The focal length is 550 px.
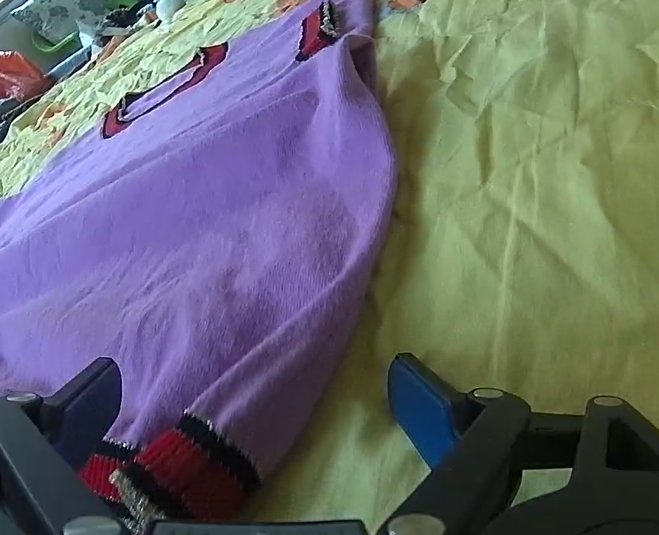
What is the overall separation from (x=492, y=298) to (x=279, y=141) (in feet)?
0.513

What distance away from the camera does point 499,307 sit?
15.5 cm

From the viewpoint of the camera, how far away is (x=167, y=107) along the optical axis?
0.466m

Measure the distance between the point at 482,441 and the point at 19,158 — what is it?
889mm

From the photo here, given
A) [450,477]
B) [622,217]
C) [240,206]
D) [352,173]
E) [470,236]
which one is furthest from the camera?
[240,206]

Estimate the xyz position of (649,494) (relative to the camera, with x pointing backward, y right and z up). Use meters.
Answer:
(-0.061, 0.044, -0.031)

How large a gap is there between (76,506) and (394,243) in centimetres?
15.5

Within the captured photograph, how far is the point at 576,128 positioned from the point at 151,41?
0.817 meters

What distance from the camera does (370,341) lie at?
0.173 metres

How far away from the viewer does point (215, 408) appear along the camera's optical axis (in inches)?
6.22

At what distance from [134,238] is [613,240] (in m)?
0.237

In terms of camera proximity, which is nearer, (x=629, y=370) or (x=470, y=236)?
(x=629, y=370)

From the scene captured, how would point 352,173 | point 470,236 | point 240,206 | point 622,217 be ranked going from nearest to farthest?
point 622,217 → point 470,236 → point 352,173 → point 240,206

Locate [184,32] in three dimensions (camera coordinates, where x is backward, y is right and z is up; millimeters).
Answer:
(-756, -212, 354)

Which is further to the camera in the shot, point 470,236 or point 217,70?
point 217,70

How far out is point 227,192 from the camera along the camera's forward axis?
0.901ft

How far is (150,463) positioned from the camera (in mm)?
143

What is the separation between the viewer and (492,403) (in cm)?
9.6

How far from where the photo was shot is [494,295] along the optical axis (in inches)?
6.25

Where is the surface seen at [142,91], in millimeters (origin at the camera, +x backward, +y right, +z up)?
(-579, -210, 200)

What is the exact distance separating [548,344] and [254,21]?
53.0 centimetres

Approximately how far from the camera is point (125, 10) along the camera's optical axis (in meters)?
1.327

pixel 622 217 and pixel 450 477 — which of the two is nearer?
pixel 450 477
